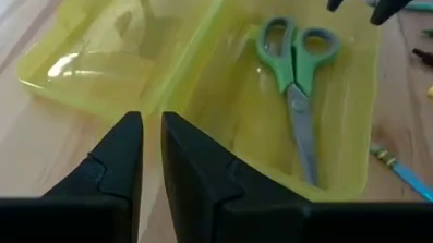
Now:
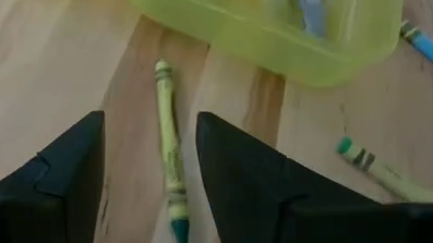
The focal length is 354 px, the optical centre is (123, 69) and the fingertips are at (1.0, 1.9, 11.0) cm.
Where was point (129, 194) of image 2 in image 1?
out of view
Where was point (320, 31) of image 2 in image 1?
[313, 165]
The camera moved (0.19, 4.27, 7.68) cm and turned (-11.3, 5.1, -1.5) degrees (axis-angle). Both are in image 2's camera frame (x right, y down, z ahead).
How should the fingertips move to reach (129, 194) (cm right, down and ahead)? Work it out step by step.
Same point in image 1: out of view, so can't triangulate
Estimated depth ≈ 15.8 cm
Right of the camera = (x − centre x) × depth / focal length = (129 − 123) × 15.8 / 354 = 0.3 cm
Down from the camera = (y − centre y) × depth / focal length = (194 − 69) × 15.8 / 354 = 5.6 cm
Offset = (right, down, depth) − fingertips = (0.3, 5.6, 15.8) − (1.0, 1.9, 11.0) = (-0.7, 3.7, 4.8) cm
Between the fingers? no
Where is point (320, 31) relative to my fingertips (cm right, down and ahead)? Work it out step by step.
Same point in image 1: (313, 165)
Lens distortion: small
With the camera's turn undone = (313, 165) rotated by (11.3, -5.1, 1.5) degrees = (267, 95)
Disparity in y = 95 − 31 = 64 px
Pixels from centre = 95 − 69 = 26 px
Depth = (focal length × move down − pixels from centre × move ahead) / disparity = (354 × 4.27 − 26 × 7.68) / 64 = (1511.58 − 199.68) / 64 = 1311.9 / 64 = 20.5 cm
Right of the camera = (x − centre x) × depth / focal length = (320 − 123) × 20.5 / 354 = 11.4 cm
Down from the camera = (y − centre y) × depth / focal length = (31 − 69) × 20.5 / 354 = -2.2 cm
Offset = (right, down, depth) − fingertips = (11.4, -2.2, 20.5) − (1.0, 1.9, 11.0) = (10.4, -4.1, 9.5) cm
Between the fingers? no
